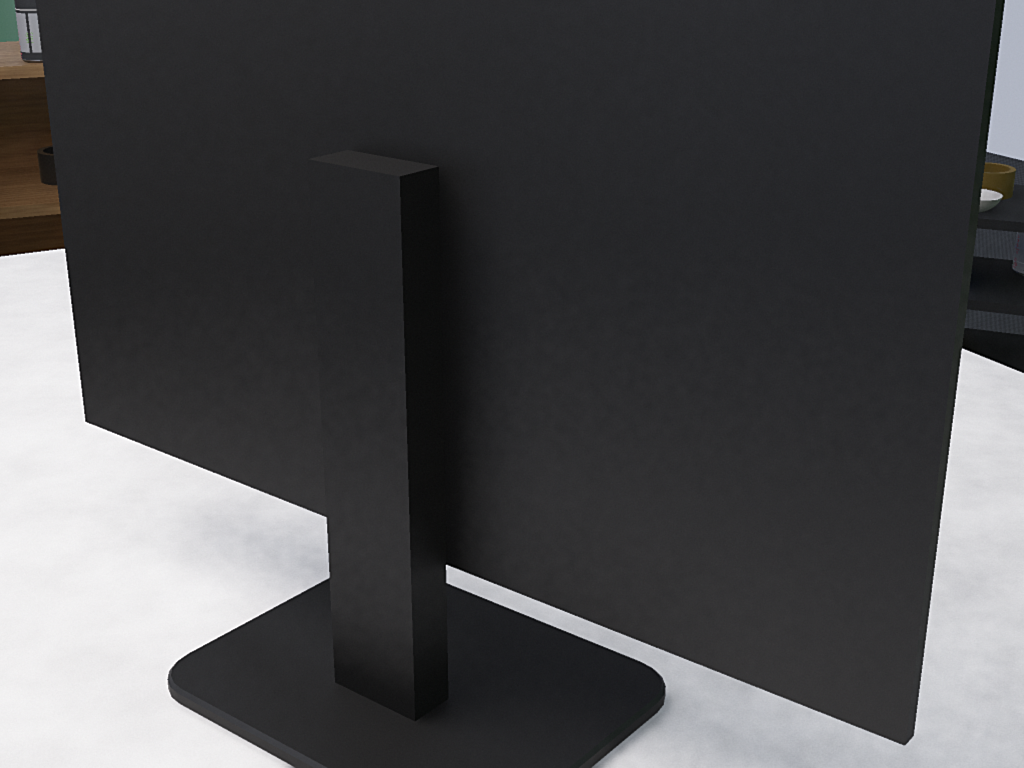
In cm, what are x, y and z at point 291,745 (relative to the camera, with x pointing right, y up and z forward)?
(-10.5, -17.2, 66.6)

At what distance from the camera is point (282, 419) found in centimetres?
72.5

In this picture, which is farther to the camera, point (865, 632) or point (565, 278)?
point (565, 278)

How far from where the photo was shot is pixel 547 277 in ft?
1.926

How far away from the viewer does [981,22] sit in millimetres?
446

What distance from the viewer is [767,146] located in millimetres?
506

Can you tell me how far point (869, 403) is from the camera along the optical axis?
20.06 inches

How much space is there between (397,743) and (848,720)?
0.729ft

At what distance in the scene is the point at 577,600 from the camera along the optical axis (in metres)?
0.630

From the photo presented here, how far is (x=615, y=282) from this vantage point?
1.856ft

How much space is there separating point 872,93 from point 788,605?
20.4 centimetres

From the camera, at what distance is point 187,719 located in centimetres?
70.3

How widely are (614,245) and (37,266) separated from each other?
104.0 cm

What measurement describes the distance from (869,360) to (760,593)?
114 millimetres

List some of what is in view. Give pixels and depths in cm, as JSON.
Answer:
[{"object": "monitor", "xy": [537, 340], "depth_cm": 60.0}]

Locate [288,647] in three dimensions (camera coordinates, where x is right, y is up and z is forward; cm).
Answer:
(-11.9, -14.0, 74.7)

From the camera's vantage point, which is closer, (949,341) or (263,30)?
(949,341)

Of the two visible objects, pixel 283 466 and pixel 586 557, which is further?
pixel 283 466
